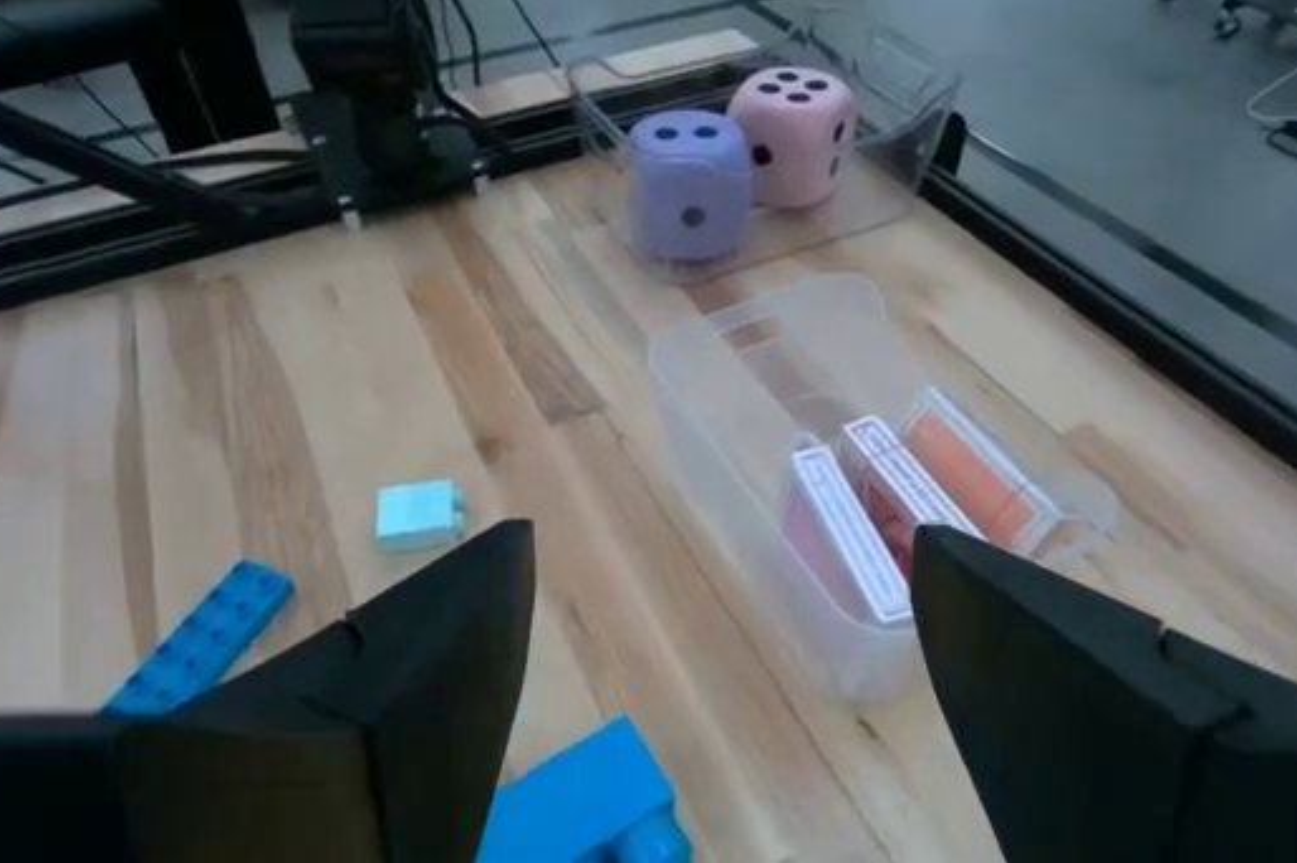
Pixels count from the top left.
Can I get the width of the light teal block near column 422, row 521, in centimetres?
Around 4.4 cm, I'd say.
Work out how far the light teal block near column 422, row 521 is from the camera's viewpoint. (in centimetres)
42.4 cm, roughly.
